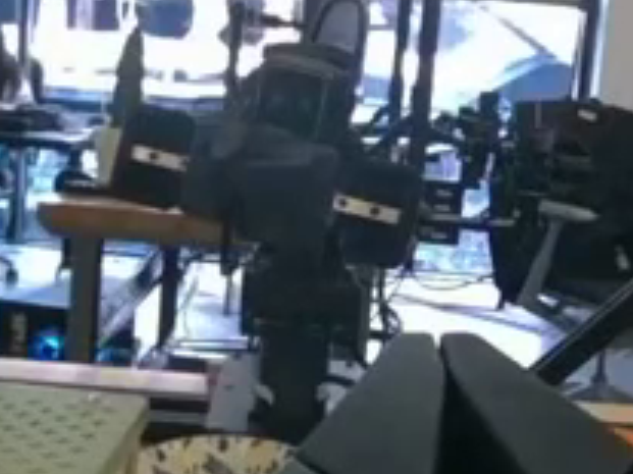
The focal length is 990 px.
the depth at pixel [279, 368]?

Estimated at 0.760 m.

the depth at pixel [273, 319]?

Estimated at 0.744 m.

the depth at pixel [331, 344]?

Estimated at 0.749 m.

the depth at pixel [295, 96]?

Estimated at 0.639 m.

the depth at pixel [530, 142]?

Estimated at 2.942 m.

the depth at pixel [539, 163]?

Estimated at 2.966 m.

